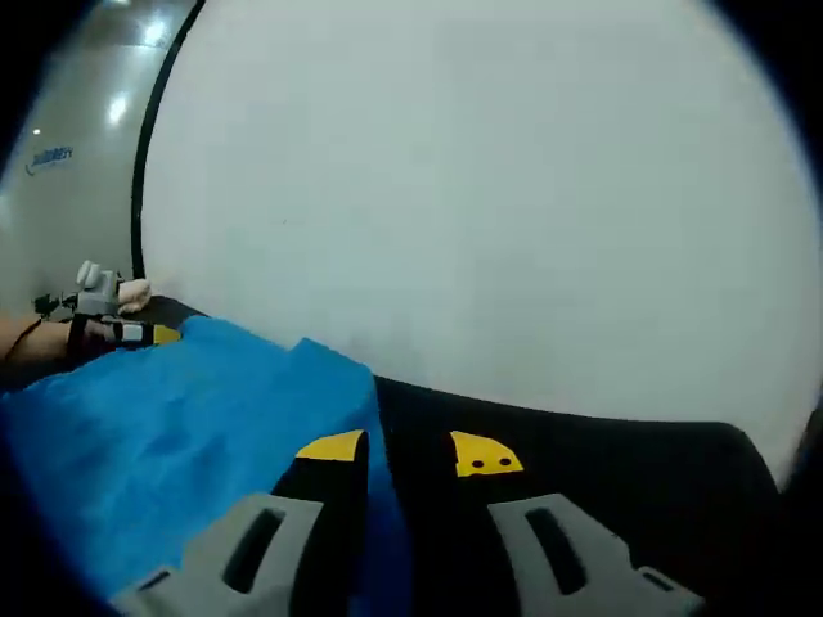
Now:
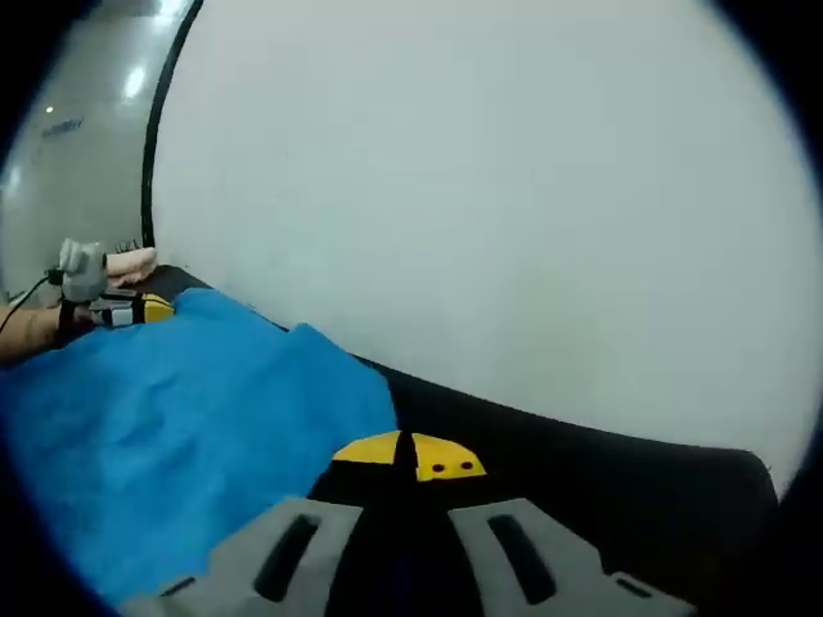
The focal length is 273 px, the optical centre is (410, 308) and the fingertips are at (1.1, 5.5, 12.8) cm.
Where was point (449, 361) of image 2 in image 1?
[429, 366]
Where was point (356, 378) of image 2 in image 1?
[351, 380]
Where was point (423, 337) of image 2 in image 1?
[405, 347]
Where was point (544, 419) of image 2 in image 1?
[533, 411]
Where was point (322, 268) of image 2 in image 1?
[310, 292]
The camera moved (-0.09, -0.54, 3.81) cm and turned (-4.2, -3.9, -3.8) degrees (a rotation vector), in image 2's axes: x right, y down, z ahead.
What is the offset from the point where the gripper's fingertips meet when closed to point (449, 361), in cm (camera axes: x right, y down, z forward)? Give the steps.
Match in image 1: (429, 366)
Lens distortion: small
Without the rotation = (429, 366) rotated by (4.2, 3.9, 3.8) degrees = (444, 347)
Disparity in y = 347 − 361 = -14 px
Pixels from centre = 347 − 308 = 39 px
Depth = (focal length × move down − pixels from centre × move ahead) ÷ disparity = (273 × (-0.54) − 39 × 3.81) ÷ (-14) = (-147.42 − 148.59) ÷ (-14) = -296.01 ÷ (-14) = 21.1 cm
Right of the camera = (x − centre x) × depth ÷ focal length = (449 − 410) × 21.1 ÷ 273 = 3.0 cm
Down from the camera = (y − centre y) × depth ÷ focal length = (361 − 308) × 21.1 ÷ 273 = 4.1 cm
Offset = (right, down, depth) − fingertips = (3.0, 4.1, 21.1) − (1.1, 5.5, 12.8) = (1.9, -1.4, 8.3) cm
Would the fingertips close on that exact spot? no
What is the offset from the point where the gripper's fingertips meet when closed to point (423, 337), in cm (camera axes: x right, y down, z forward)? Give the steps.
Match in image 1: (405, 347)
Lens distortion: small
Without the rotation = (405, 347) rotated by (4.2, 3.9, 3.8) degrees = (422, 327)
Disparity in y = 327 − 337 = -10 px
Pixels from centre = 327 − 308 = 19 px
Depth = (focal length × move down − pixels from centre × move ahead) ÷ disparity = (273 × (-0.54) − 19 × 3.81) ÷ (-10) = (-147.42 − 72.39) ÷ (-10) = -219.81 ÷ (-10) = 22.0 cm
Right of the camera = (x − centre x) × depth ÷ focal length = (423 − 410) × 22.0 ÷ 273 = 1.0 cm
Down from the camera = (y − centre y) × depth ÷ focal length = (337 − 308) × 22.0 ÷ 273 = 2.3 cm
Offset = (right, down, depth) − fingertips = (1.0, 2.3, 22.0) − (1.1, 5.5, 12.8) = (-0.1, -3.2, 9.2) cm
Would the fingertips close on that exact spot? no
